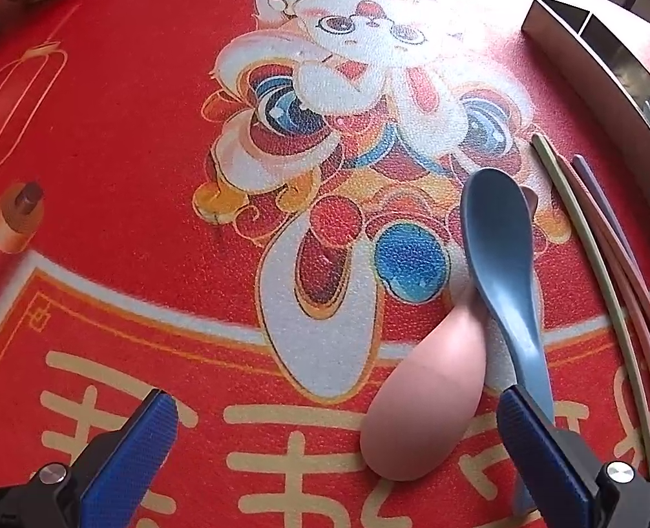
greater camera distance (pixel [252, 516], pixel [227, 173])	pixel [227, 173]
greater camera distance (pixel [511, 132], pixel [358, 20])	pixel [358, 20]
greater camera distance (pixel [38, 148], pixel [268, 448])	pixel [38, 148]
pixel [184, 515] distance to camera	118 mm
